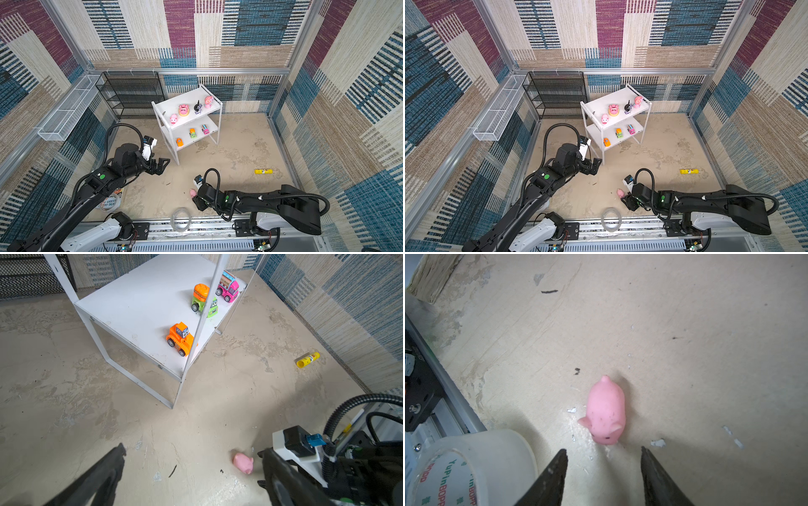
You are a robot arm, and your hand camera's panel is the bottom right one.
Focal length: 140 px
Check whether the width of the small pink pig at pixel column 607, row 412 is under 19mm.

no

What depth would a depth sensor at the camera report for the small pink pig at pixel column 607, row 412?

roughly 101mm

